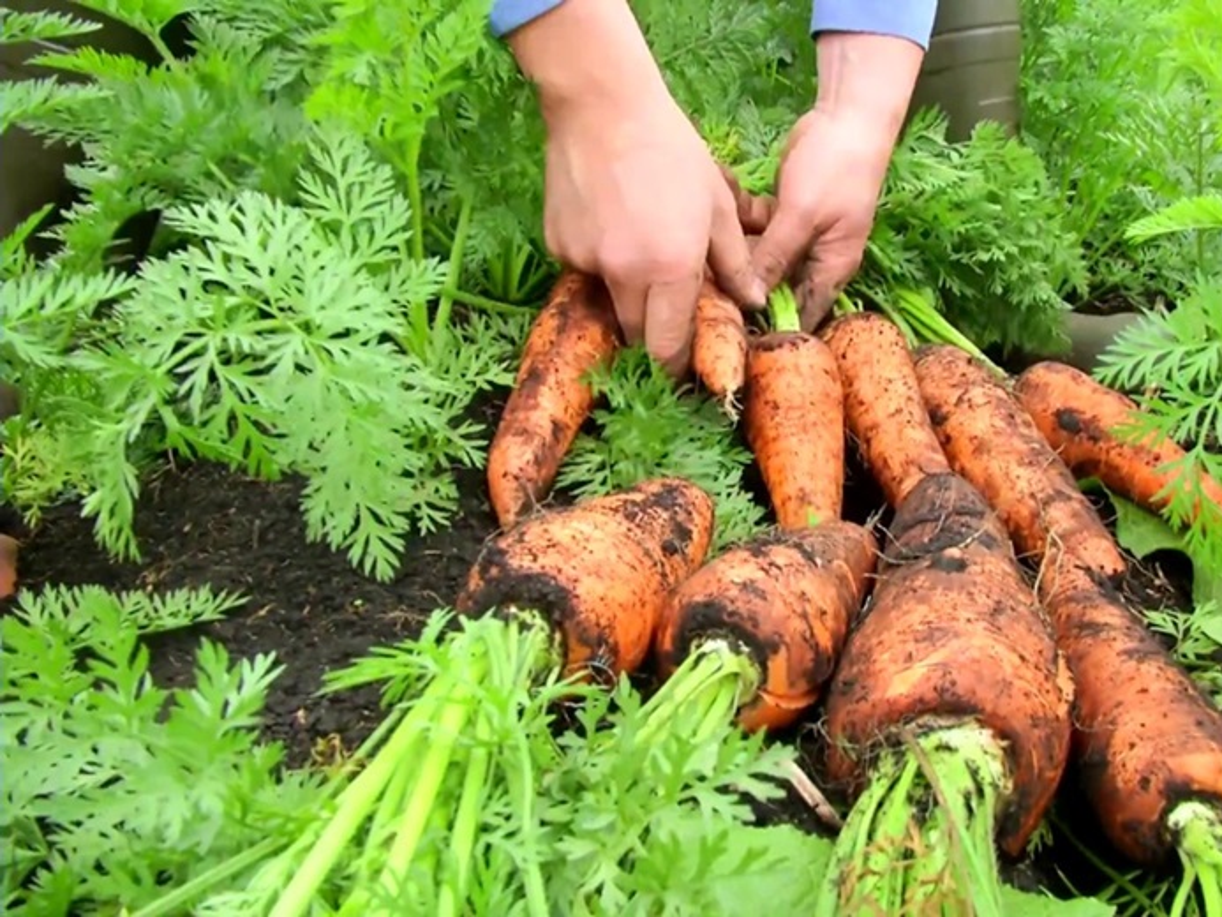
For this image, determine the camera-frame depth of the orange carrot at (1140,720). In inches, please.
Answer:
roughly 26 inches
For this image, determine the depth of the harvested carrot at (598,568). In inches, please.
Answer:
roughly 27 inches
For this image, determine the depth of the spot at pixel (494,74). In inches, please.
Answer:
roughly 31 inches
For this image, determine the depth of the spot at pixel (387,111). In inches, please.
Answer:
roughly 29 inches
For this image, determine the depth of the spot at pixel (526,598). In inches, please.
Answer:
roughly 26 inches
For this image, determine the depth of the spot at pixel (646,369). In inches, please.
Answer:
roughly 33 inches
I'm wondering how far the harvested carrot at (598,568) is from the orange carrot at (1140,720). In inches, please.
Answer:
roughly 8 inches
